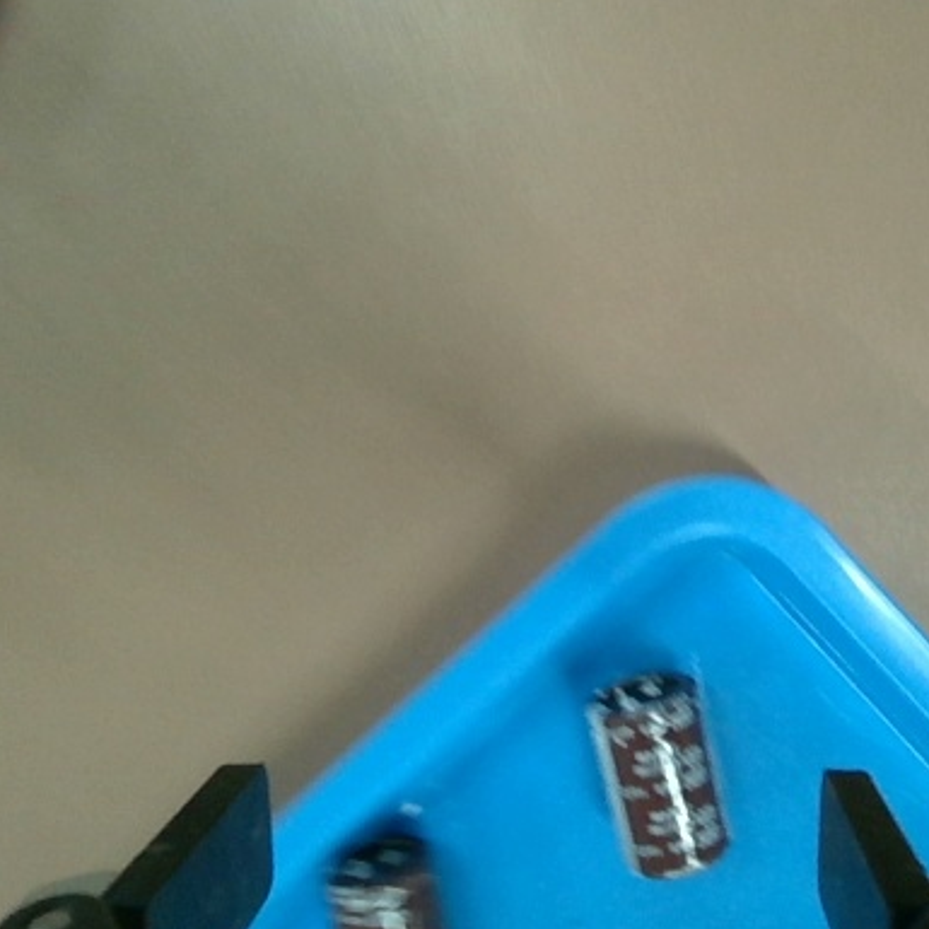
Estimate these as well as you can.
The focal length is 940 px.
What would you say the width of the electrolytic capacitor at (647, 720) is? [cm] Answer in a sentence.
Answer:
Measured across, the electrolytic capacitor at (647, 720) comes to 2.7 centimeters.
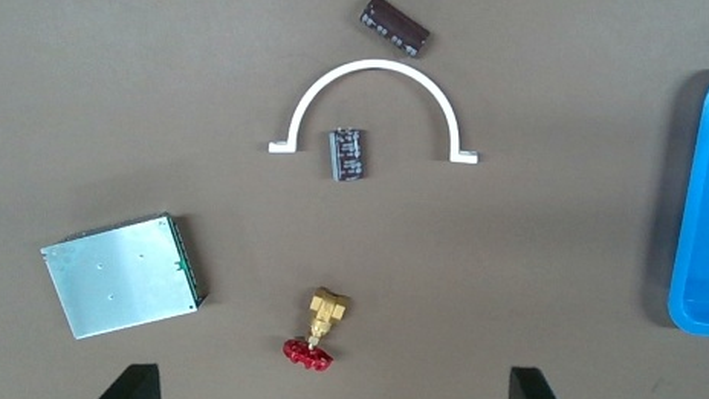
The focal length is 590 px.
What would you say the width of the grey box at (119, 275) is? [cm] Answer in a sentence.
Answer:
Measured across, the grey box at (119, 275) comes to 13.3 centimeters.
